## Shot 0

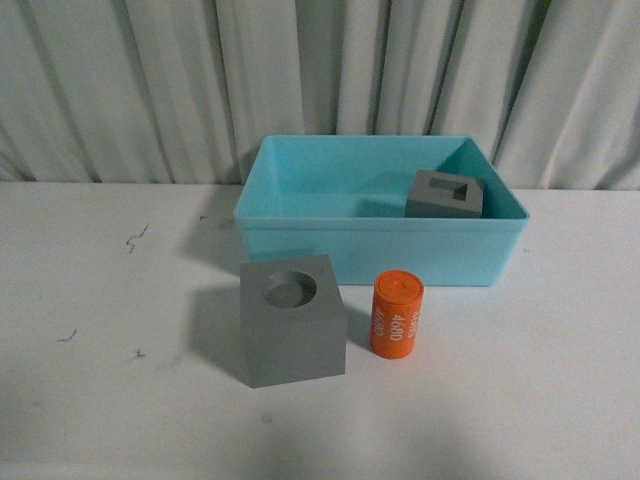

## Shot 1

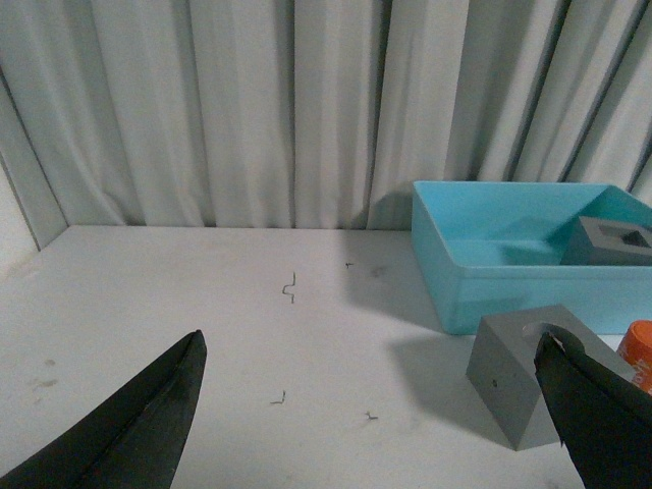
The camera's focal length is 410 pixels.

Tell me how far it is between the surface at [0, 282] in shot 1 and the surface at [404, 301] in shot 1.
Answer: 55 cm
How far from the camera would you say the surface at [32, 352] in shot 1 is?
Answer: 45 cm
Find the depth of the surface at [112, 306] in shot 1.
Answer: 52 cm
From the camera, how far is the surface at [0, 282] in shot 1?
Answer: 55 cm
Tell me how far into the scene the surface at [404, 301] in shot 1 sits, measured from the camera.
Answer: 53 cm
